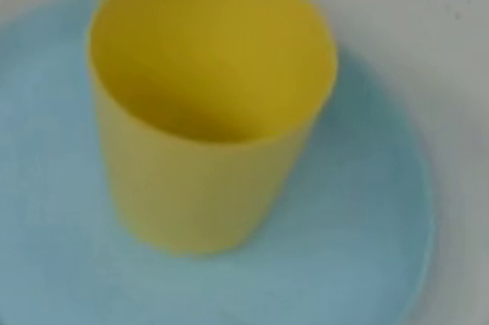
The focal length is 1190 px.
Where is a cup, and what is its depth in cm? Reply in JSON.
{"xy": [210, 54], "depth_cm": 40.0}
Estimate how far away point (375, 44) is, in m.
0.469
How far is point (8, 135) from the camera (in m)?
0.434
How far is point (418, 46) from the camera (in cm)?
47.0
